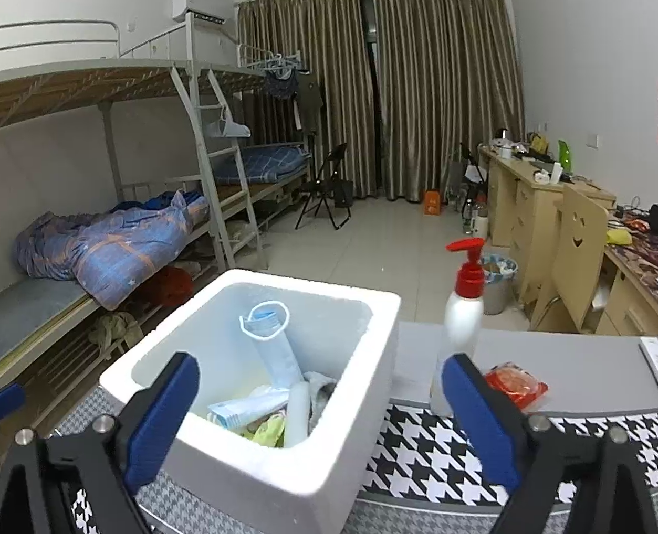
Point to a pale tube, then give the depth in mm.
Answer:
[245, 407], 260 mm

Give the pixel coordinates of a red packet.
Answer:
(517,384)

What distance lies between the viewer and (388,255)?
2400 mm

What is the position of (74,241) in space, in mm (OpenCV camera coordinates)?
(-1250, -126, 1221)

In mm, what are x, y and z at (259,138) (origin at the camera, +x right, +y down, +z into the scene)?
(-871, -1622, 3761)

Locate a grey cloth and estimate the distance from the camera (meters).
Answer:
(322,387), 0.275 meters

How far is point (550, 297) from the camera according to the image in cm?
117.7

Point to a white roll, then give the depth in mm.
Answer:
(298,413), 243 mm

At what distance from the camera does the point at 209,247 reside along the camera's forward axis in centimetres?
227.7

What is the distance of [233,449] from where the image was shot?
13.7 centimetres

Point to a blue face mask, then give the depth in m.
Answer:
[269, 329], 0.279 m

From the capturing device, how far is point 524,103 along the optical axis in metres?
2.68

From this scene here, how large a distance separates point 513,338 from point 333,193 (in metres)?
3.02

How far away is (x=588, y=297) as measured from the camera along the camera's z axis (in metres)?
0.78

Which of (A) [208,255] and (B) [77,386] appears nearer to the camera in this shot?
(B) [77,386]

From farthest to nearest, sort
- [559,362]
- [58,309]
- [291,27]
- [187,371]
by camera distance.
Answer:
[291,27]
[58,309]
[559,362]
[187,371]

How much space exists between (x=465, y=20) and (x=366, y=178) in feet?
7.47

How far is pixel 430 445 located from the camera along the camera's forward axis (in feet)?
0.93

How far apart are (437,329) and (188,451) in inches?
15.33

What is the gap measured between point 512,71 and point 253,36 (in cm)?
307.8

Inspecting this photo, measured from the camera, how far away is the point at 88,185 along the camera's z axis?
1.85m

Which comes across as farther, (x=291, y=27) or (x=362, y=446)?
(x=291, y=27)
